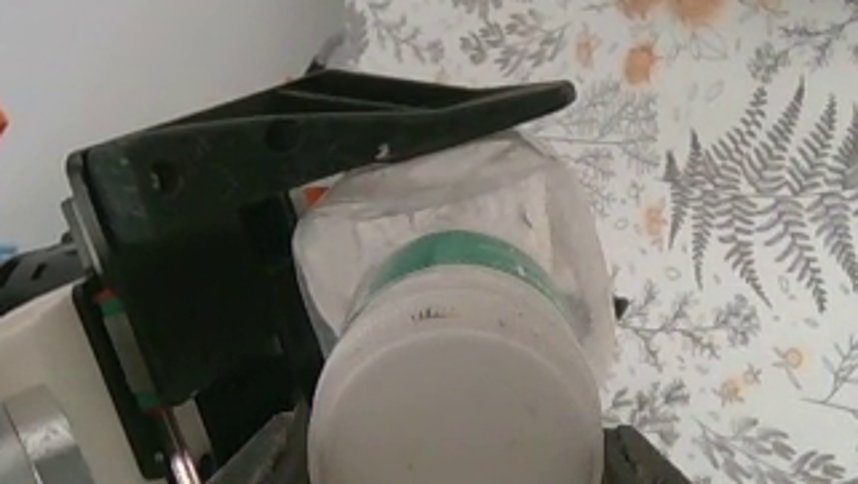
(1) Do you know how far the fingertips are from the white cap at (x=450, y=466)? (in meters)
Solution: ~0.017 metres
